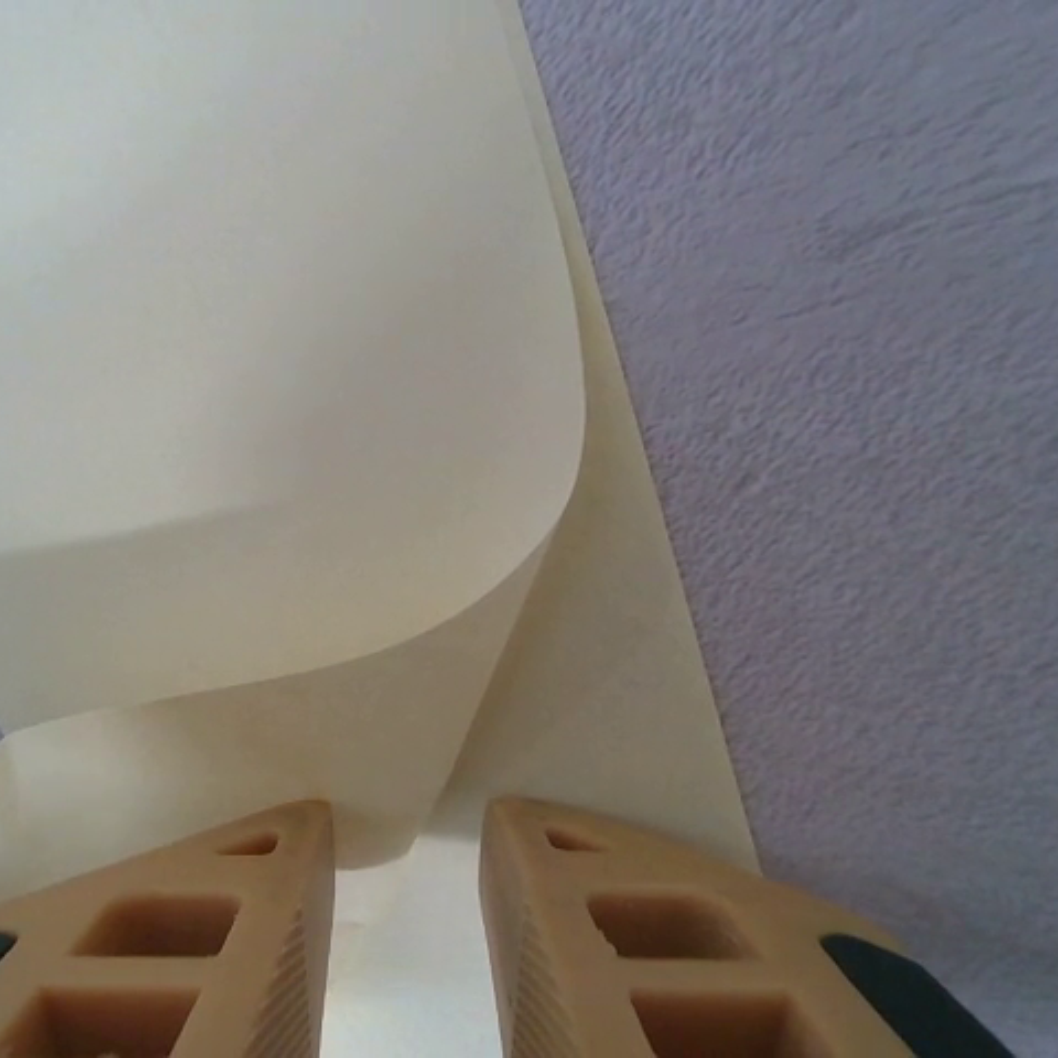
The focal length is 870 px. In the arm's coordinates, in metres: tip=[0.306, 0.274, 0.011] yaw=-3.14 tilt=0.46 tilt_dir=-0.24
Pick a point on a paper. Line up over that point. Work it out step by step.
Paper: pixel (598, 717)
Where the gripper would land: (428, 825)
Offset right in the image ≈ 0.018 m
Offset up in the image ≈ 0.019 m
Image right, in the arm's axes = (cos(yaw), sin(yaw)) = (cos(-3.14), sin(-3.14)) = (-1.000, -0.002)
Image up, in the arm's axes = (-sin(yaw), cos(yaw)) = (0.002, -1.000)
Move = offset right · image right + offset up · image up = 0.018 · (-1.000, -0.002) + 0.019 · (0.002, -1.000) = (-0.018, -0.019) m
New position = tip + move = (0.306, 0.274) + (-0.018, -0.019) = (0.288, 0.255) m
Length of the move = √((-0.018)² + (-0.019)²) = 0.026 m
Lined up to begin with (within 0.02 m)? 0.026 ≥ 0.02, so no
